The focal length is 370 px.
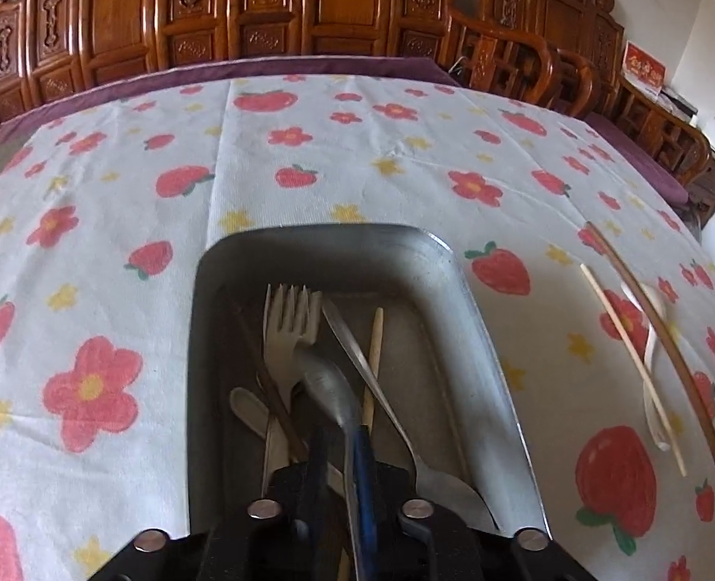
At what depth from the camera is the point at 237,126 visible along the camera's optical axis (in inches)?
14.27

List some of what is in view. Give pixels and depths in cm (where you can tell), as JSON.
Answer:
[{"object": "pale chopstick", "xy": [640, 362], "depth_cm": 22.2}, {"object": "metal spoon", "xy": [332, 386], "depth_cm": 16.9}, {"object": "dark brown chopstick", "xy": [666, 345]}, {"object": "grey metal tin", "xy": [498, 393], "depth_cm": 13.8}, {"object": "white fork", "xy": [288, 321], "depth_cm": 18.3}]

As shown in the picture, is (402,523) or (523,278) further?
(523,278)

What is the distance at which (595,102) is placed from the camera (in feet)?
2.149

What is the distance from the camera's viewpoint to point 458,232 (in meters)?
0.281

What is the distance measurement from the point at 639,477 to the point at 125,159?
51.4 cm

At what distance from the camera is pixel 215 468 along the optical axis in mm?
132

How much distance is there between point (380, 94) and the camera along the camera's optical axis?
46.7 cm

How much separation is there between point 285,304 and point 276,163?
18.0cm

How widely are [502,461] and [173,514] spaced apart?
0.488 feet

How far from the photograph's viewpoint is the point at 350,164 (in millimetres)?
325

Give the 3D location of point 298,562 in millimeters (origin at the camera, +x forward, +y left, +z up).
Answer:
(59, 12, -54)

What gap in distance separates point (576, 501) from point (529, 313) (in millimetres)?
129

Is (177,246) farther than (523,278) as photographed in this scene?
No

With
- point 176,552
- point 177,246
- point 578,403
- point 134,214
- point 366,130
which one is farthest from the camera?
point 366,130

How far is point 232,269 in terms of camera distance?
0.571 feet

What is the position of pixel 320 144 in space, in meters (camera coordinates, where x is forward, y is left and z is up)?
(0.345, 0.035, 0.145)

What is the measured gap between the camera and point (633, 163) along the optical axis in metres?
0.805
